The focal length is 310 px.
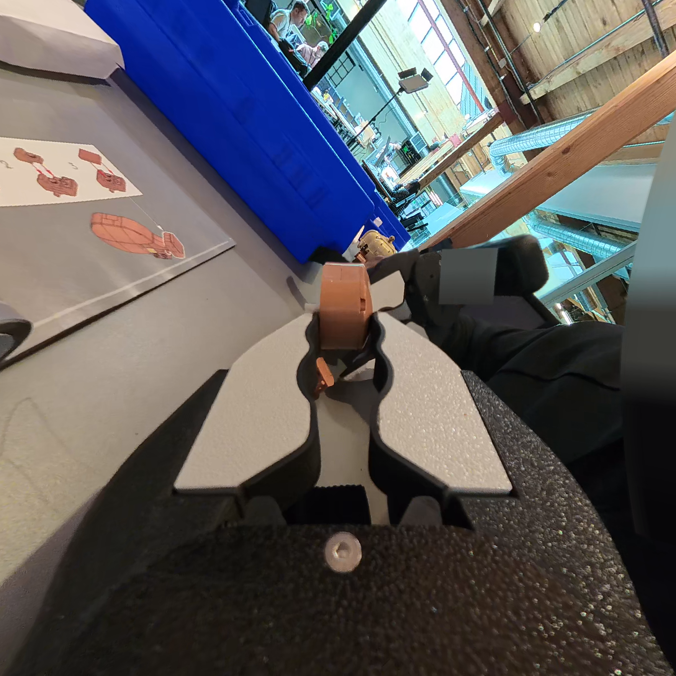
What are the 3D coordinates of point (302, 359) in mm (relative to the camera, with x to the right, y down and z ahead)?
(-11, 7, 97)

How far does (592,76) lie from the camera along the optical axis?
3.457 meters

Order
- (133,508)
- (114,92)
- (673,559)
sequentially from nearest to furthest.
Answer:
(133,508), (673,559), (114,92)

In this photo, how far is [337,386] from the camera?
264 mm

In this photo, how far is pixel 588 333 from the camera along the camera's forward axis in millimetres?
356

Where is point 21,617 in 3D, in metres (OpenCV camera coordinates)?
(-0.080, 0.071, 0.080)

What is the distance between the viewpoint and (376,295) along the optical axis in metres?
0.250

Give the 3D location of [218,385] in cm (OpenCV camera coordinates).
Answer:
(-3.3, 1.4, 8.7)

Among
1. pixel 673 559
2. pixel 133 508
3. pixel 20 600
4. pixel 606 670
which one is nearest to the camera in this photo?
pixel 606 670

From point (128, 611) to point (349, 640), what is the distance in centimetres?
3.1

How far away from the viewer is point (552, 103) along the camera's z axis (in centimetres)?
428.9

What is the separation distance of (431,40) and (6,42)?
689.4 centimetres

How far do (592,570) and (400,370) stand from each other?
5.7 cm

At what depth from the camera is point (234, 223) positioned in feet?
0.932

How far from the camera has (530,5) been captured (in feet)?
12.339

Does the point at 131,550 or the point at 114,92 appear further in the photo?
the point at 114,92

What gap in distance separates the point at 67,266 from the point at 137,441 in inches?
3.27

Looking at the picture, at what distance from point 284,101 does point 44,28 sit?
0.148 metres

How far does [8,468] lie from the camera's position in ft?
0.306

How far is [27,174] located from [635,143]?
507.7cm

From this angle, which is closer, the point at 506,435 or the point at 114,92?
the point at 506,435

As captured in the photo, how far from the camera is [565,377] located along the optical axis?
0.323 m
